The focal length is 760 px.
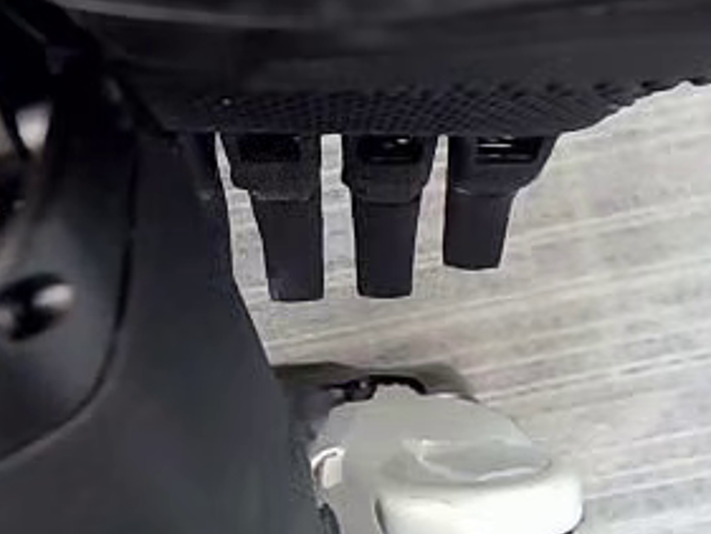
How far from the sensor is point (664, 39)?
7.0cm

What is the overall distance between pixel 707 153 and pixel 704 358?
0.507 feet

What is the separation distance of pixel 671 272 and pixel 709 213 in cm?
5.3

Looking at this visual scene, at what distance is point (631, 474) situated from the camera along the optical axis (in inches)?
22.51

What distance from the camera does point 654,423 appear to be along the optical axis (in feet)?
1.88

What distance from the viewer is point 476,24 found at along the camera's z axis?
0.07m

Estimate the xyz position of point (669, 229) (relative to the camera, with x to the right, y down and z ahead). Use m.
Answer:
(0.238, -0.030, 0.572)

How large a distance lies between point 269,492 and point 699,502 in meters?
0.57

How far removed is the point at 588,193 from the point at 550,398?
15.7 centimetres

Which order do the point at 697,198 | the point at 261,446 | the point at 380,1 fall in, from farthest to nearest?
the point at 697,198 → the point at 261,446 → the point at 380,1

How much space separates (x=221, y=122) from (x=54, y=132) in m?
0.03

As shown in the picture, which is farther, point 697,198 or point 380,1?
point 697,198

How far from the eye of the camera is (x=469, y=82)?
79mm

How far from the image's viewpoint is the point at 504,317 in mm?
575

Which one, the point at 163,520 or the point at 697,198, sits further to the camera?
the point at 697,198

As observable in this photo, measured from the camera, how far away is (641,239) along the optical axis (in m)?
0.57

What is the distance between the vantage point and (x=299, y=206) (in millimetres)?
152

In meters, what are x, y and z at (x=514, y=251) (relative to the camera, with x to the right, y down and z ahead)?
(0.121, -0.012, 0.575)

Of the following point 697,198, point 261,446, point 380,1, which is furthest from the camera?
point 697,198

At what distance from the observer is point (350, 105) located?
83 millimetres

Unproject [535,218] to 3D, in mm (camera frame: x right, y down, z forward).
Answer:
(137, -37, 575)

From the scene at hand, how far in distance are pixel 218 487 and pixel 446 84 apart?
1.83 inches
